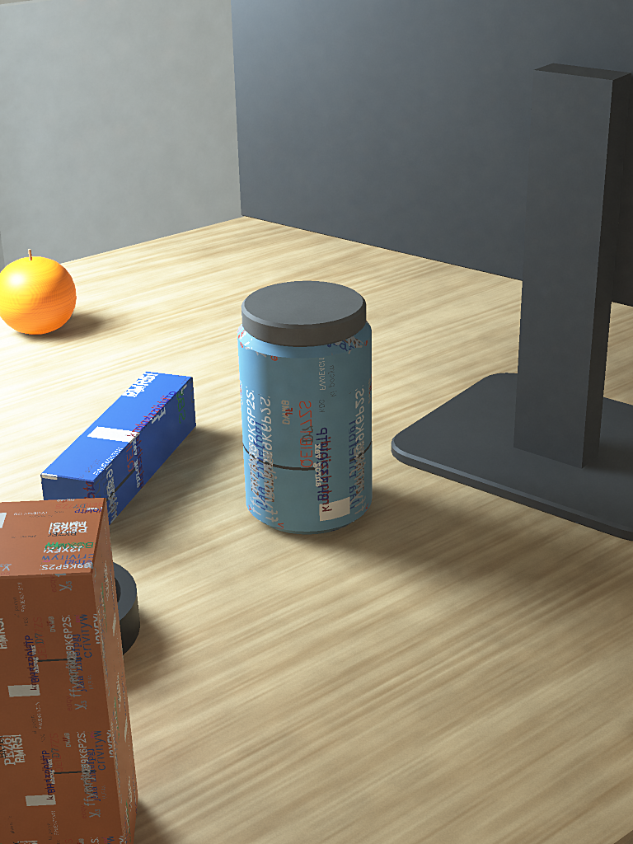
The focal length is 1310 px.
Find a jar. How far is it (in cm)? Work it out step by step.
Pixel: (306, 405)
Edge pixels: (304, 281), (304, 533)
Size in the image = 533 − 281 = 252 px
Actual size ≈ 16.5 cm
Depth = focal length × actual size ÷ size in the image = 1310 × 16.5 ÷ 252 = 85.8 cm
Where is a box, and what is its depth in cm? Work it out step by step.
Pixel: (124, 443)
Edge pixels: (96, 420), (155, 471)
Size in the image = √((155 − 96)² + (471 − 420)²) = 78 px
Actual size ≈ 5.6 cm
Depth = focal length × actual size ÷ size in the image = 1310 × 5.6 ÷ 78 = 94.1 cm
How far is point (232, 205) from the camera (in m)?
2.928
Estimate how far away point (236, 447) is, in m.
0.981
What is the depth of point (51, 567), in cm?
52.3
